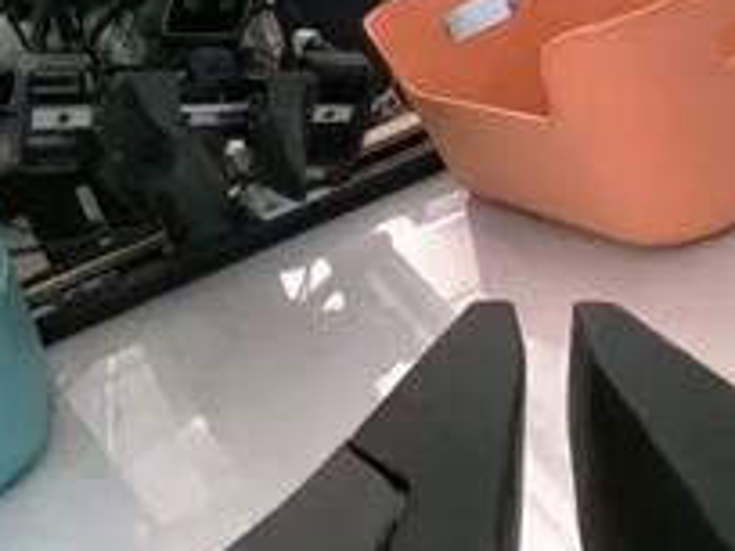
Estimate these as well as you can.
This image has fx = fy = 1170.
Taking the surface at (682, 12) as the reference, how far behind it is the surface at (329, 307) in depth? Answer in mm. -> 113 mm
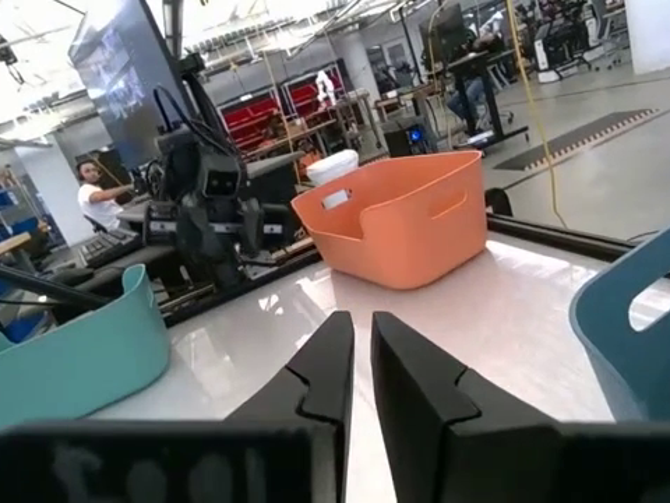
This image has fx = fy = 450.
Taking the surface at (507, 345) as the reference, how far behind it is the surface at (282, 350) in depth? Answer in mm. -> 124 mm
